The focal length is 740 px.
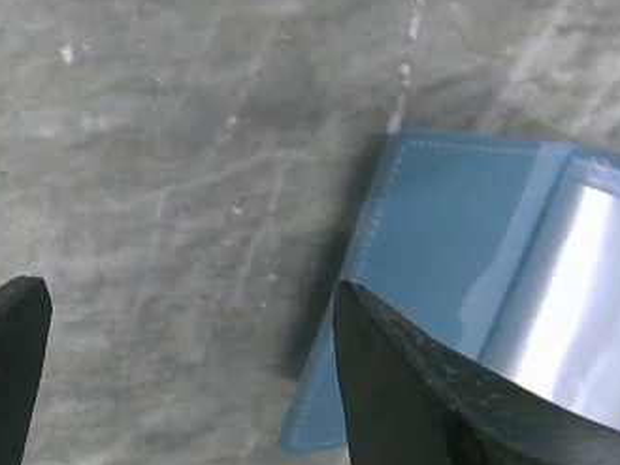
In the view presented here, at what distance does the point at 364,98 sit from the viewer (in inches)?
8.24

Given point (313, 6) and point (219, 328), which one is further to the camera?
point (219, 328)

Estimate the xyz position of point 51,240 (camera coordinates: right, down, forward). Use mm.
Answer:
(-72, 2, 199)

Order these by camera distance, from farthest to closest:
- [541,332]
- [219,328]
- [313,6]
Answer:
[541,332] > [219,328] > [313,6]

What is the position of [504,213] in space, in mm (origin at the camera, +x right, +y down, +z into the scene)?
(57, -6, 229)

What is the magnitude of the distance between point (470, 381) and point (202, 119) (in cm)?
11.9

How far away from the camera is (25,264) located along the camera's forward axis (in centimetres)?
19.9

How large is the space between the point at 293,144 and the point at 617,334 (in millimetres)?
133

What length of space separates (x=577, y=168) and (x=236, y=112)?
0.106 metres

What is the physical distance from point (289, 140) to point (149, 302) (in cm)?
6.3

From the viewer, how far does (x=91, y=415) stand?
22.6 cm

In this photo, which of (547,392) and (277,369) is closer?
(277,369)

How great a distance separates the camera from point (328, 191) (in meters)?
0.218

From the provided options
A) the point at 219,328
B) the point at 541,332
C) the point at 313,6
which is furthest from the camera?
the point at 541,332

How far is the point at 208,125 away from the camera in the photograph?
0.199m

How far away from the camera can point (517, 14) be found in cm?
21.3

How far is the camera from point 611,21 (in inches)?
8.76

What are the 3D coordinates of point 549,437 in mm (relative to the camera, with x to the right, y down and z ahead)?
(25, 21, 81)

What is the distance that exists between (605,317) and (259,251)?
12.0 centimetres

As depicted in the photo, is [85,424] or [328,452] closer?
[85,424]

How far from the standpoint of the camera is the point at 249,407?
243 millimetres

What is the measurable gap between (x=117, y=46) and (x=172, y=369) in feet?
0.332

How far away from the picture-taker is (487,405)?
0.093 meters
